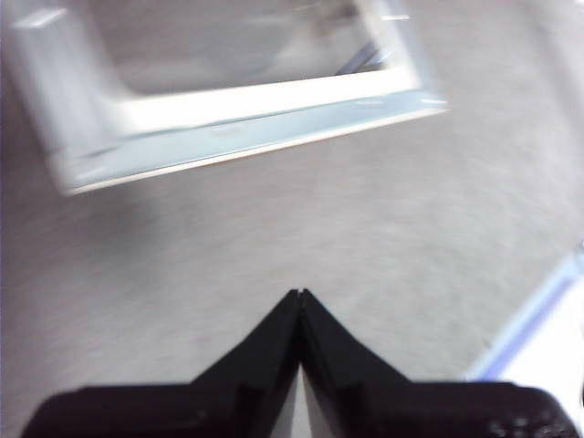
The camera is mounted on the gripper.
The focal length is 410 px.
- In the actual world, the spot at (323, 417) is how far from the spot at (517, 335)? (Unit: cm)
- About 40.5 cm.
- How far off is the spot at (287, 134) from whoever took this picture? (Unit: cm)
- Approximately 24.8 cm.
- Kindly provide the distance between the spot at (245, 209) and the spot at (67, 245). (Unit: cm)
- approx 10.6 cm
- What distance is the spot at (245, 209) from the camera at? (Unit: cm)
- Depth: 27.6 cm.
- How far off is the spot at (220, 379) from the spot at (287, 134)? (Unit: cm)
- ~18.7 cm
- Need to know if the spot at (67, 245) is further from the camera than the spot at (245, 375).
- yep
